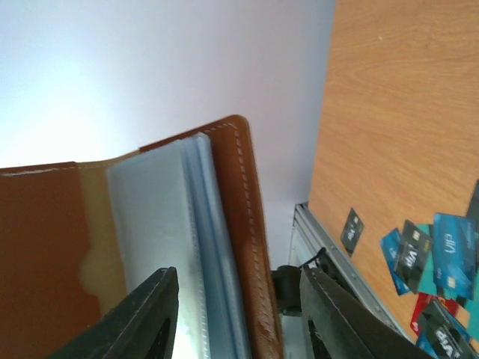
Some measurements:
Assuming the gripper stays put, which way should the red VIP card seen at (424,298) be moved to align with it? Choose left or right.
(a) left
(b) right
=> (a) left
Determine if the card holder seen at (87,217) sits right or left of the red VIP card seen at (424,298) in the picture.
(a) left
(b) right
=> (a) left
Camera-relative depth: does the blue card seen at (390,243) move closer or farther to get to the card holder seen at (87,217)?
(a) farther
(b) closer
=> (b) closer
Which way must the black card seen at (415,243) move to be centred horizontally in the photo, right or left?
(a) right
(b) left
=> (b) left
What depth direction, closer to the camera or farther from it, takes the red VIP card seen at (424,298) to the card holder seen at (87,217)?
(a) farther
(b) closer
=> (b) closer
relative to the card holder seen at (87,217), is the blue card seen at (390,243) left or right in the picture?
(a) right
(b) left
=> (a) right
